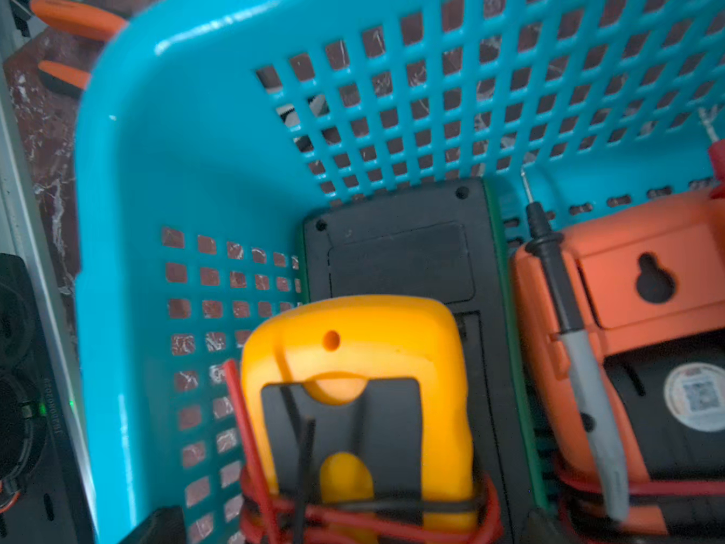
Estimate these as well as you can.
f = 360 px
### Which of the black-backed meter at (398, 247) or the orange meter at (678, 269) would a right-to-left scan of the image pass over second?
The black-backed meter

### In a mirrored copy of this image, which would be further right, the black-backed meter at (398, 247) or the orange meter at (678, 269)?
The black-backed meter

